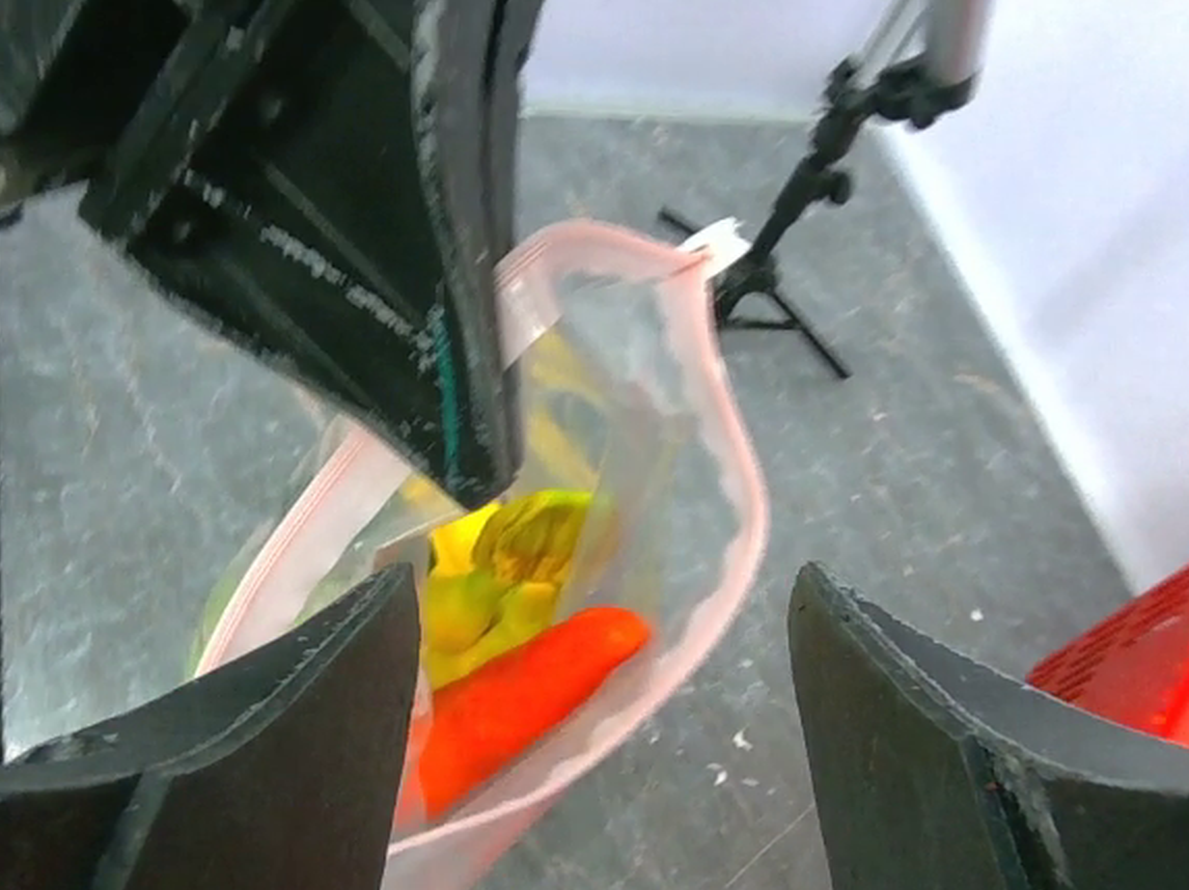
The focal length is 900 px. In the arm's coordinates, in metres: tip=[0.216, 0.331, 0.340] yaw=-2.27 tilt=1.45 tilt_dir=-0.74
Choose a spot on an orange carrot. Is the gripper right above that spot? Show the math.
Orange carrot: pixel (590, 650)
Going straight down, the gripper lands at: (387, 870)
Error right in the picture ≈ 0.033 m
Error up in the picture ≈ 0.034 m
Picture right, in the arm's axes = (cos(yaw), sin(yaw)) = (cos(-2.27), sin(-2.27)) = (-0.644, -0.765)
Picture up, in the arm's axes = (-sin(yaw), cos(yaw)) = (0.765, -0.644)
Move = error right · picture right + error up · picture up = 0.033 · (-0.644, -0.765) + 0.034 · (0.765, -0.644) = (0.005, -0.047) m
Target = tip + move = (0.216, 0.331) + (0.005, -0.047) = (0.221, 0.284) m
Length of the move = √(0.005² + (-0.047)²) = 0.047 m
Lined up (within 0.02 m)? 0.047 ≥ 0.02, so no
